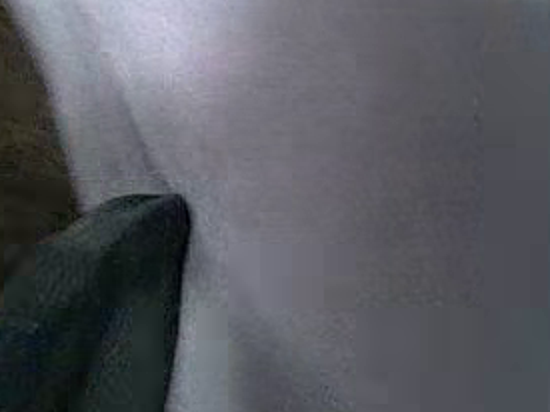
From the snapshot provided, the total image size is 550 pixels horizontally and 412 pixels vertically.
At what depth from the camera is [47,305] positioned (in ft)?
0.252

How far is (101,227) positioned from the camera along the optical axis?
0.299 feet

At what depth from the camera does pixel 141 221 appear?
96mm

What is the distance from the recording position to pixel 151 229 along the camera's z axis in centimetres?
9.7

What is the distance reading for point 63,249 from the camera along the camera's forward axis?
0.087m

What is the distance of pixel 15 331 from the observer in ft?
0.242

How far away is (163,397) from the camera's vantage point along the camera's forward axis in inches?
4.14

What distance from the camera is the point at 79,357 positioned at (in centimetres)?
7.4
